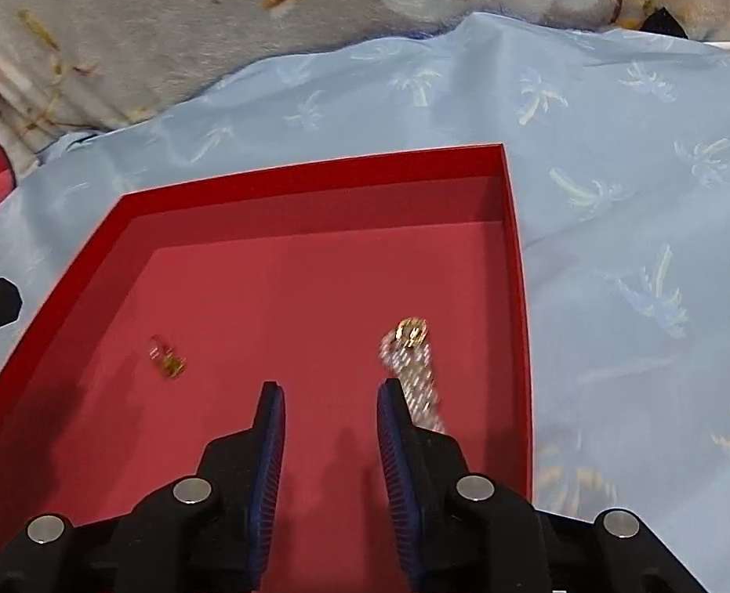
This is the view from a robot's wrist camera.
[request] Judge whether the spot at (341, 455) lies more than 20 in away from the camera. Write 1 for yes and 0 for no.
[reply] 0
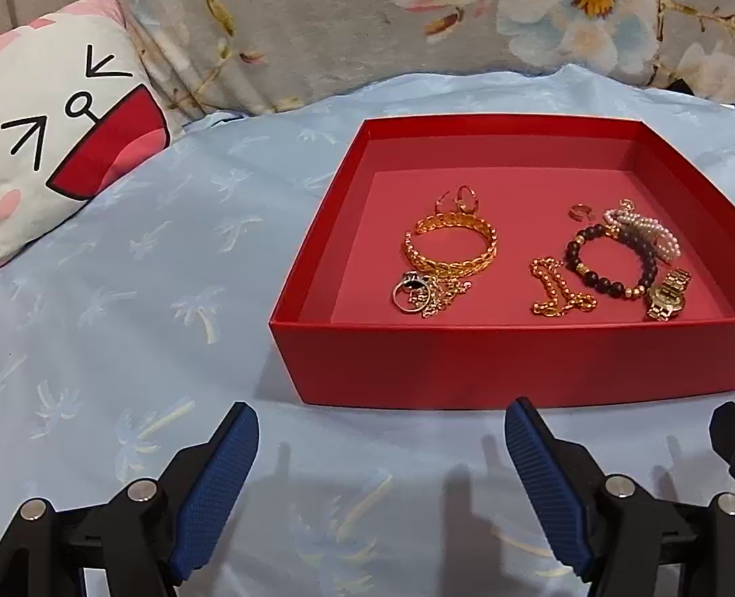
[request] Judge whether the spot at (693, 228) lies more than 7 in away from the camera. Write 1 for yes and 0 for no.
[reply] 1
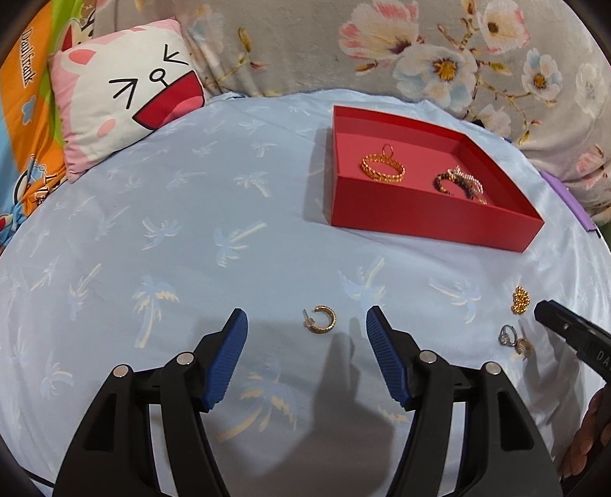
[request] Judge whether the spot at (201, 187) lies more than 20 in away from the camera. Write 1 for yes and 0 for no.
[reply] 0
